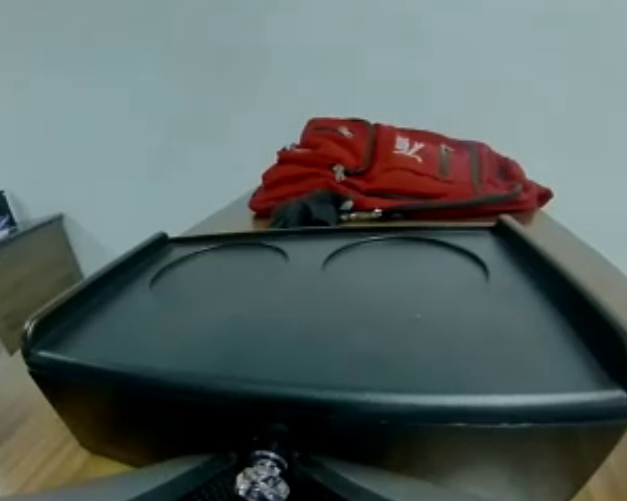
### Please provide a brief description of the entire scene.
A large, dark, tray-like object with raised sides and two curved lines on its surface occupies the foreground. Behind it, a red bag rests on a wooden surface against a plain, pale wall. Part of a wooden piece of furniture is visible at the left.

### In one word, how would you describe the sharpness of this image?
Soft

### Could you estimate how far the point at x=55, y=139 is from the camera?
Approximately 0.945 meters.

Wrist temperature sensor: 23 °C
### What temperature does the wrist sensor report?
23 °C

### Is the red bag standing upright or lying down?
The red bag is lying down.

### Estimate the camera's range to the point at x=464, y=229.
Approximately 0.197 meters.

